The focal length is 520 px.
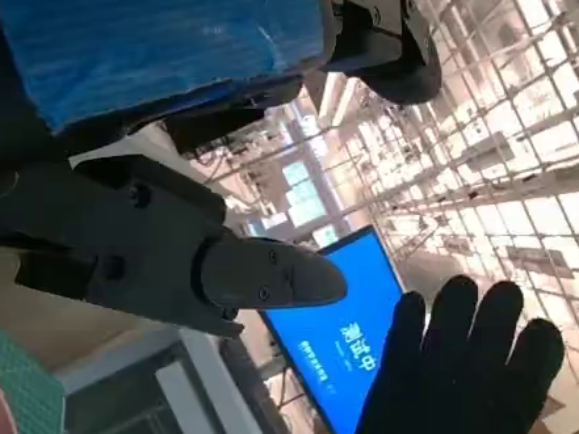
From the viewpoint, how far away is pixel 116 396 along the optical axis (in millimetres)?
1206

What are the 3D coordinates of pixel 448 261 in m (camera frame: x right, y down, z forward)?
(1.863, 0.522, 5.908)

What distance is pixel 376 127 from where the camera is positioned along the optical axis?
5.487 meters

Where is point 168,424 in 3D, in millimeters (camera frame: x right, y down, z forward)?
(-272, 472, 1205)

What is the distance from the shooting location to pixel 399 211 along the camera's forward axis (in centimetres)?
567.9

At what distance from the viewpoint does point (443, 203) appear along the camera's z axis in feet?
19.153

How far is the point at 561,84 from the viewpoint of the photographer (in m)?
3.395

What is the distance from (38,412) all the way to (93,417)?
75.7 cm

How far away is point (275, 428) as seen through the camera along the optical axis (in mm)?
1211

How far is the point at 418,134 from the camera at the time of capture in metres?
5.588

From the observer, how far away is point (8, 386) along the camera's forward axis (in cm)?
50.0

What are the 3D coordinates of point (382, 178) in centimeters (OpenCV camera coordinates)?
(102.5, -41.8, 557.5)

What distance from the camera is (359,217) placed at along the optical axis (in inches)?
219.92
